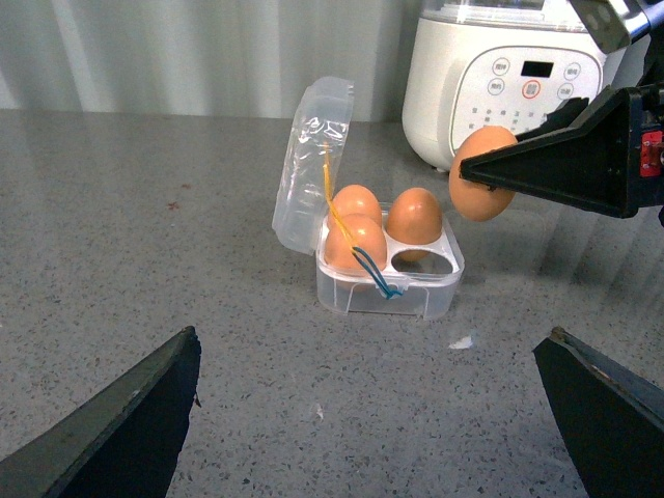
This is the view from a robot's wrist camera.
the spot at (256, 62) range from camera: 64.6 centimeters
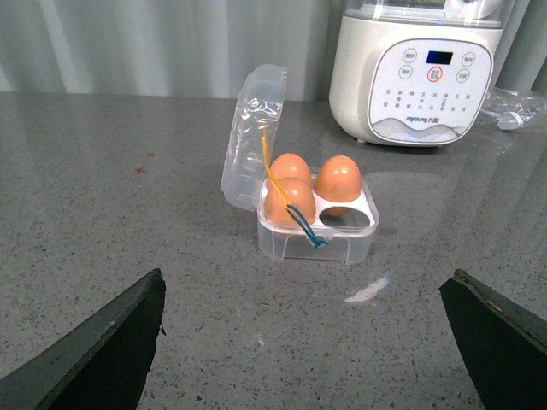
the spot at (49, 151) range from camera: 44.4 centimeters
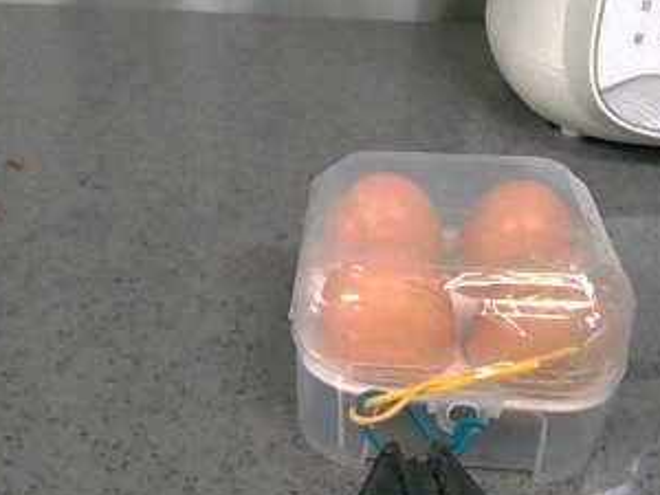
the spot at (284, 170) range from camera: 44.8 centimeters
